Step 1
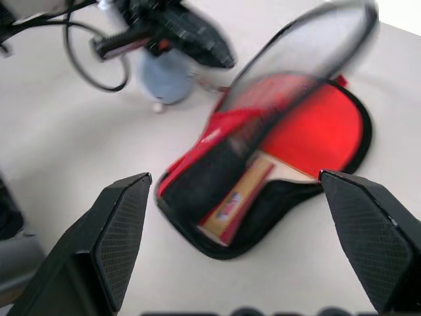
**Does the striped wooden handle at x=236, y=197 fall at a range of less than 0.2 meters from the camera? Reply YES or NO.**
NO

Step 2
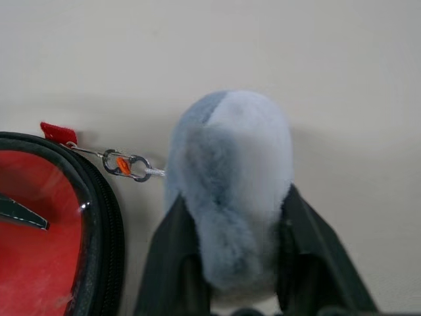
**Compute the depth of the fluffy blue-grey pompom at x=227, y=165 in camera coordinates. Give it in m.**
0.062 meters

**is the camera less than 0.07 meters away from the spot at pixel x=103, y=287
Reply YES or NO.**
NO

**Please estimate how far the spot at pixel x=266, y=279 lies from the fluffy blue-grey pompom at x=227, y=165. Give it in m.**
0.030 meters

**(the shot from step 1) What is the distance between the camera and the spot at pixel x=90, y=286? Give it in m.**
0.062 meters

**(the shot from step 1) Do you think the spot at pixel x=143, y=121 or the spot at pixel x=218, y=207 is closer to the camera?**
The spot at pixel x=218, y=207

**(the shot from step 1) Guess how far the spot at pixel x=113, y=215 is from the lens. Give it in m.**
0.069 meters

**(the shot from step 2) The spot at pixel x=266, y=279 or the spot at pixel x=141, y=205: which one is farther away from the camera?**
The spot at pixel x=141, y=205

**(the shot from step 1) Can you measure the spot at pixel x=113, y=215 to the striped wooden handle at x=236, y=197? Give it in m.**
0.216 meters

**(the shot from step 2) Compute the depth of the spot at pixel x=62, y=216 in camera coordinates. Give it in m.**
0.134 meters

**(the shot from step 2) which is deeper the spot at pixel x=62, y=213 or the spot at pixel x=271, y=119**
The spot at pixel x=62, y=213

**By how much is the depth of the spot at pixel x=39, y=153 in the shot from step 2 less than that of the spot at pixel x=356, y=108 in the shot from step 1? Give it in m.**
0.183 meters

